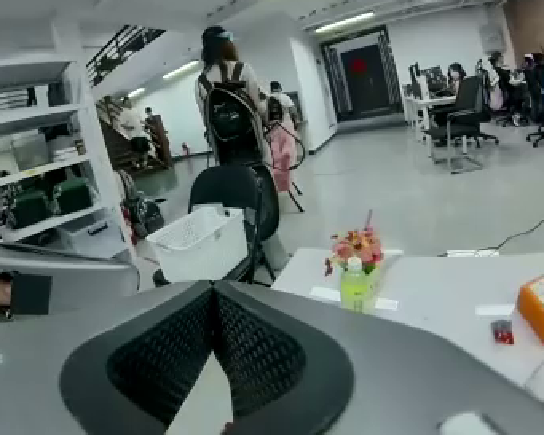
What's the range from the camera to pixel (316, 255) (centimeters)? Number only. 95.7
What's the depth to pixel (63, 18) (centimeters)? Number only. 129.0
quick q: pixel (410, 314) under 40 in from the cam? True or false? true
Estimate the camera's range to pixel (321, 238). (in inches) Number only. 75.0
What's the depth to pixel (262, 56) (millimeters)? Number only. 4100
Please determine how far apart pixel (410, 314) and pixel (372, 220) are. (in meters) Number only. 1.437
